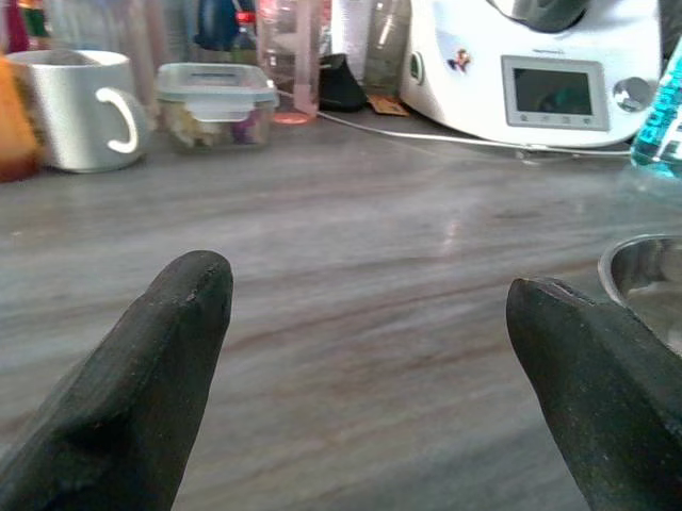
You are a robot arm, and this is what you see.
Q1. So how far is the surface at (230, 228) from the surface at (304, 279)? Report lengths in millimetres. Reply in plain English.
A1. 77 millimetres

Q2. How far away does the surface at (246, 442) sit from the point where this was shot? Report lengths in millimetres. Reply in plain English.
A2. Somewhere near 161 millimetres.

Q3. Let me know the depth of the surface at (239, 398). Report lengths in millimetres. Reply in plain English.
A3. About 177 millimetres from the camera.

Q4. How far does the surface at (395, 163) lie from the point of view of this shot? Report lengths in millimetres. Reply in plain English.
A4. 434 millimetres from the camera.

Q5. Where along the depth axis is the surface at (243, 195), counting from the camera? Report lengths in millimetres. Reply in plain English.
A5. Approximately 342 millimetres.

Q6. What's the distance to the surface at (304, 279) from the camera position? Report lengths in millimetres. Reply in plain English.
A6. 251 millimetres, roughly.

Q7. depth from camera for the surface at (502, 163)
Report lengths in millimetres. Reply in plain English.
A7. About 460 millimetres.

